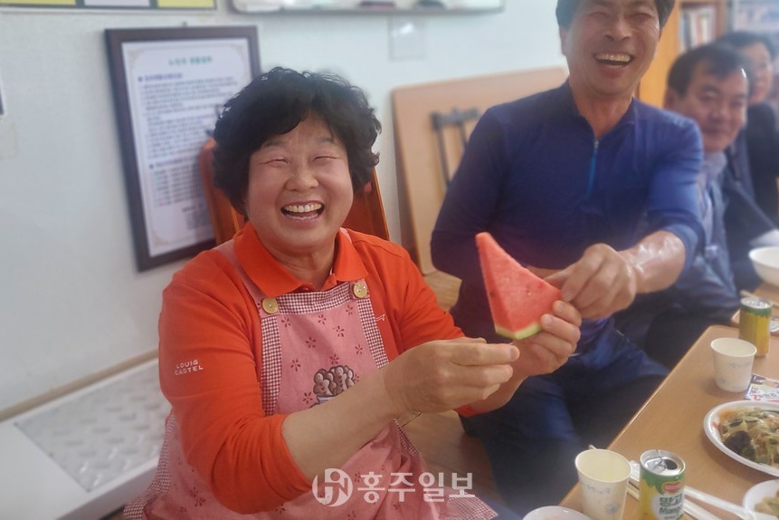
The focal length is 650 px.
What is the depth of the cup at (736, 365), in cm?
116.2
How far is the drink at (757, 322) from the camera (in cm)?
127.4
